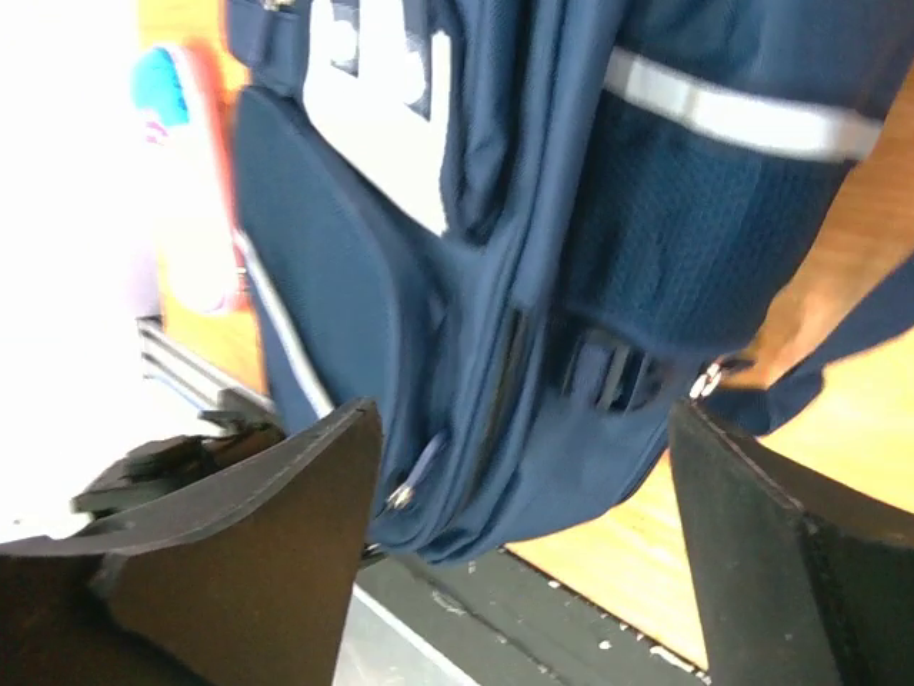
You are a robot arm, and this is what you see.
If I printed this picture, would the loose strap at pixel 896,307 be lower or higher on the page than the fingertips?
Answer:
Higher.
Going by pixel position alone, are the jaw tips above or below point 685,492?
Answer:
Above.
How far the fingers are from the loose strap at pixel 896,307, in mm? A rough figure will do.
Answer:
167 mm.
